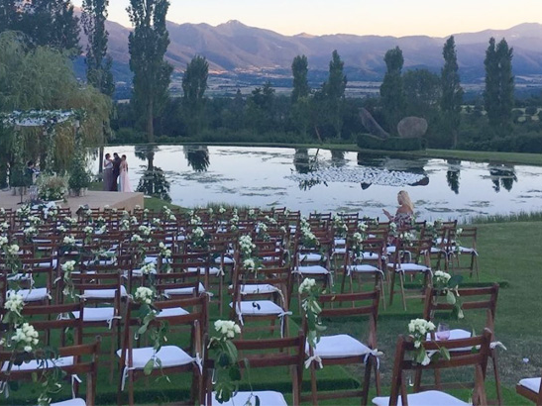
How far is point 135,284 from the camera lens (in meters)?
8.67

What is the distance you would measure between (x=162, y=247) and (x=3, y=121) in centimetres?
1396

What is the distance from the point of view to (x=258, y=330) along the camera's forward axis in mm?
6952

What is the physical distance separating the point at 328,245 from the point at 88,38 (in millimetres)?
51080

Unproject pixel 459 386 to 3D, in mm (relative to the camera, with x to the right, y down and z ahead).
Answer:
(1425, 1392, 5685)

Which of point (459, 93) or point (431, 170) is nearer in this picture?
point (431, 170)

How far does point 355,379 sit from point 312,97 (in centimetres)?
6500

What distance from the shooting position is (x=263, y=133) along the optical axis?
70686 mm

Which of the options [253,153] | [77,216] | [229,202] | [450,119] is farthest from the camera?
[450,119]

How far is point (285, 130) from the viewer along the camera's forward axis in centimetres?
7229

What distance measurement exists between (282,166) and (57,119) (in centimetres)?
2186

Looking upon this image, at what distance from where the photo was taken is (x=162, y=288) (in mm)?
5938

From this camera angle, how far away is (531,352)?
7.23m

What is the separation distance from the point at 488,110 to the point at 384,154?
47.5ft

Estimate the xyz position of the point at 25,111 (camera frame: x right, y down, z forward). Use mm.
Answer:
(-6718, -2506, 20296)

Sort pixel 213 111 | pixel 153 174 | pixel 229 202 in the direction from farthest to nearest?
pixel 213 111
pixel 153 174
pixel 229 202

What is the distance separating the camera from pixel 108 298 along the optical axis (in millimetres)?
6583

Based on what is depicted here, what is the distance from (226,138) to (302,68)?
1277 cm

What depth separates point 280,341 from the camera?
4.38 m

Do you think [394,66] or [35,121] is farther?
[394,66]

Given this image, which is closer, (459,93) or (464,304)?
(464,304)

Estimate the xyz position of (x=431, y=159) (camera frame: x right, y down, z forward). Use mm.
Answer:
(10353, -2781, 48396)

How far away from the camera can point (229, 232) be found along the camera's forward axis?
10725mm
